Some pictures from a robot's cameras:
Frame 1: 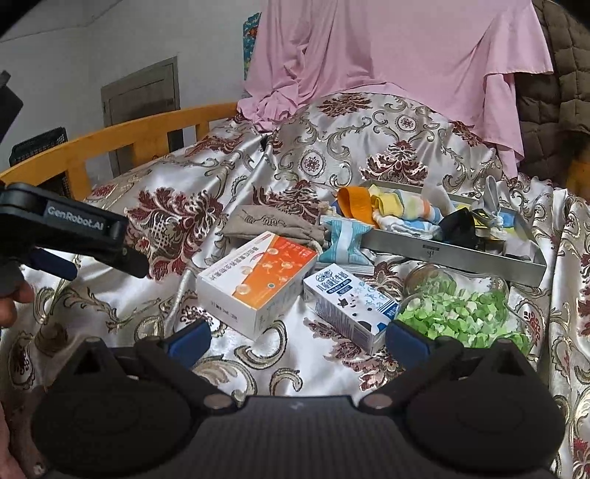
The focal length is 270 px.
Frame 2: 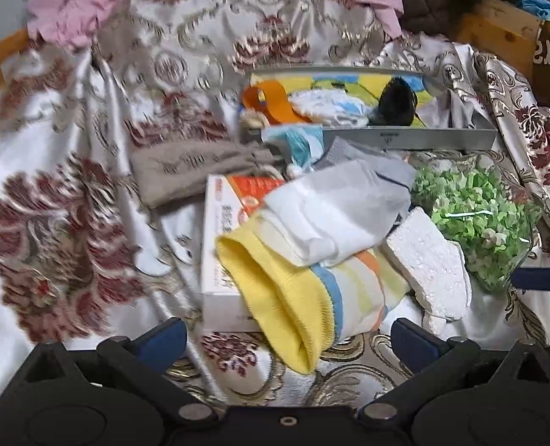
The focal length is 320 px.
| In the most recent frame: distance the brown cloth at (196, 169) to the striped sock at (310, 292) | 16.1 centimetres |
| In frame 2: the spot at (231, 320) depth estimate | 19.4 centimetres |
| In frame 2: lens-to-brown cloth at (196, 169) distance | 28.0 centimetres |
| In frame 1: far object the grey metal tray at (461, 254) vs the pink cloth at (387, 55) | The pink cloth |
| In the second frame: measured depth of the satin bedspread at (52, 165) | 23.5 centimetres |
